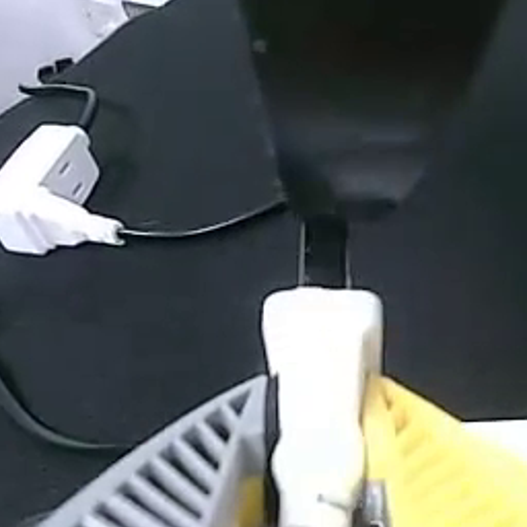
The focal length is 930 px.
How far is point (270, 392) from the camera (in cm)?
13.1
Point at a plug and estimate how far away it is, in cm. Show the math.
Pixel: (29, 204)
Opposite edges: (21, 144), (61, 246)
Size in the image = √((61 - 21)² + (246 - 144)²) = 110 px
Real size ≈ 4.4 cm
Depth = focal length · real size / size in the image = 930 · 4.4 / 110 = 37.2 cm
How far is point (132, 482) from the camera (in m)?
0.108
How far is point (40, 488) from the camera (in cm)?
27.8
